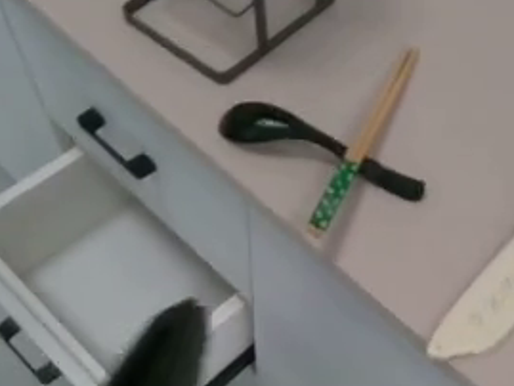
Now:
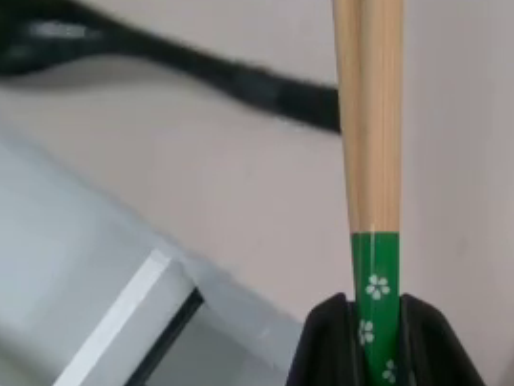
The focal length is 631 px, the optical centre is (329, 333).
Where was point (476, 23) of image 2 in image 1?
[454, 145]
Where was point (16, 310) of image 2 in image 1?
[118, 337]
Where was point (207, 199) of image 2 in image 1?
[299, 203]
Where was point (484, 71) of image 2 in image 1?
[455, 166]
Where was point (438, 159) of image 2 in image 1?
[424, 202]
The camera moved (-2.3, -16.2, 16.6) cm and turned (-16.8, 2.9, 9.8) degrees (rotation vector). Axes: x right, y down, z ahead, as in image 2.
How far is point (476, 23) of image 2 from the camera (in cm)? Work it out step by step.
Same point in image 1: (454, 145)
Lens distortion: small
With the camera's turn undone = (454, 145) rotated by (16.8, -2.9, -9.8) degrees = (382, -99)
Disparity in y = -99 - 23 = -122 px
Pixels from centre = -99 - 333 = -432 px
Depth = (focal length × move down - pixels from centre × move ahead) / disparity = (631 × (-16.2) - (-432) × 16.6) / (-122) = (-10222.2 - (-7171.2)) / (-122) = -3051 / (-122) = 25.0 cm
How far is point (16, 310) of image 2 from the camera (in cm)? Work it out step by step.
Same point in image 1: (118, 337)
Lens distortion: small
With the camera's turn undone = (118, 337) rotated by (16.8, -2.9, -9.8) degrees = (62, 188)
Disparity in y = 188 - 310 = -122 px
Pixels from centre = 188 - 333 = -145 px
Depth = (focal length × move down - pixels from centre × move ahead) / disparity = (631 × (-16.2) - (-145) × 16.6) / (-122) = (-10222.2 - (-2407)) / (-122) = -7815.2 / (-122) = 64.1 cm
